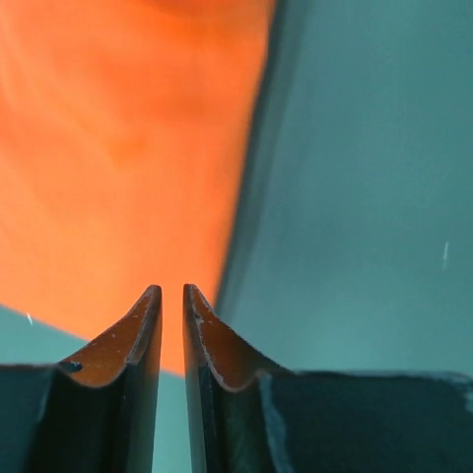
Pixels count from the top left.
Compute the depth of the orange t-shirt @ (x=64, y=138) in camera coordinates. 19.4 centimetres
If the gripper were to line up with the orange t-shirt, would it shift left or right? left
